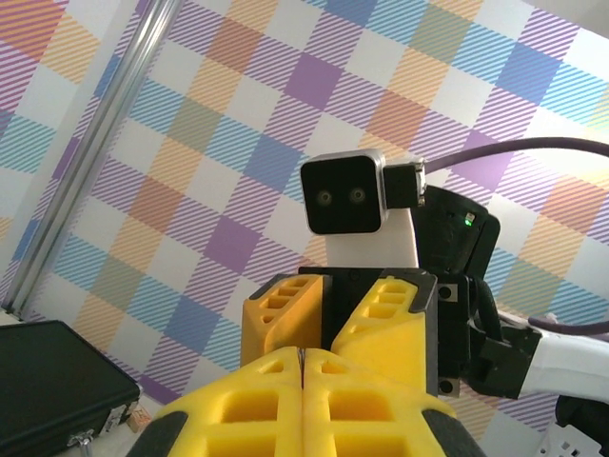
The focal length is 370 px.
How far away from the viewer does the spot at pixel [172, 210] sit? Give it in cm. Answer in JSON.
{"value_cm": 74.1}
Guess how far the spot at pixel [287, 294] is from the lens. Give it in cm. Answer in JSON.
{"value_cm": 16.7}
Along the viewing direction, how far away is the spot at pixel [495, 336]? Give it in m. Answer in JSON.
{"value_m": 0.264}
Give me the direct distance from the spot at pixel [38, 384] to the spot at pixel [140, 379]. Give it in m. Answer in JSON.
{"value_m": 0.294}
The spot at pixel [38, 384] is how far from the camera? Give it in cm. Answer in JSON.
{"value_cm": 45.8}
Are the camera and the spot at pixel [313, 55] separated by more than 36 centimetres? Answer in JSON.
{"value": true}
